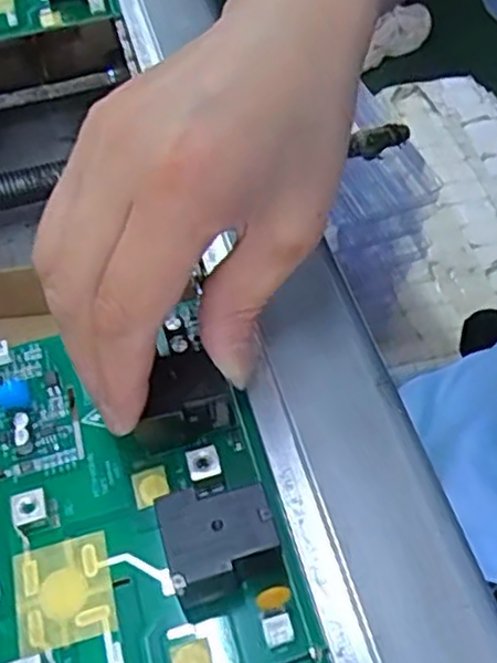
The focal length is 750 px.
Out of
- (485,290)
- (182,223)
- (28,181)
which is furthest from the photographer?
(485,290)

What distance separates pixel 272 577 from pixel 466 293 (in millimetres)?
703

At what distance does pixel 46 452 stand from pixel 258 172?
0.121m

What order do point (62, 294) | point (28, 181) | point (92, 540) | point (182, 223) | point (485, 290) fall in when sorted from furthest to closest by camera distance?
point (485, 290) > point (28, 181) > point (92, 540) > point (62, 294) > point (182, 223)

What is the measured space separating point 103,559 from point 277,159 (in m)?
0.130

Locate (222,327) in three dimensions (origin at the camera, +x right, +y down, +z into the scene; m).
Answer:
(-0.008, -0.001, 0.231)

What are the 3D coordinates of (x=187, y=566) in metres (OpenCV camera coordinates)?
(-0.017, 0.064, 0.207)

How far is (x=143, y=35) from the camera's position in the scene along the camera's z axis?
0.377 metres

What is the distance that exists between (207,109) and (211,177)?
0.82 inches

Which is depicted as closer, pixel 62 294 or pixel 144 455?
pixel 62 294

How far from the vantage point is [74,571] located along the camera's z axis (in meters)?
0.228

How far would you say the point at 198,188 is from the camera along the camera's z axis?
186mm

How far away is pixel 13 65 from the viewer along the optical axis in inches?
20.40

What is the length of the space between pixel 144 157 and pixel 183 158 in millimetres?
13

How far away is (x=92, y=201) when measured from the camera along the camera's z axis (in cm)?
20.2

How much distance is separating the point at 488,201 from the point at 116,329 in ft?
2.768

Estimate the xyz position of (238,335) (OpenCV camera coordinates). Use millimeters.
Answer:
(-3, 1, 233)

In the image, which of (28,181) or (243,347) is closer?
(243,347)

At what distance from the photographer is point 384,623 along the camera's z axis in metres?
0.203

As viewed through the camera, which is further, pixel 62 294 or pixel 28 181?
pixel 28 181

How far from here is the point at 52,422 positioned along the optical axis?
25.6cm

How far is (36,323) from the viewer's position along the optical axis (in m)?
0.416

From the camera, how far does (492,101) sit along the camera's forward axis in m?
1.078
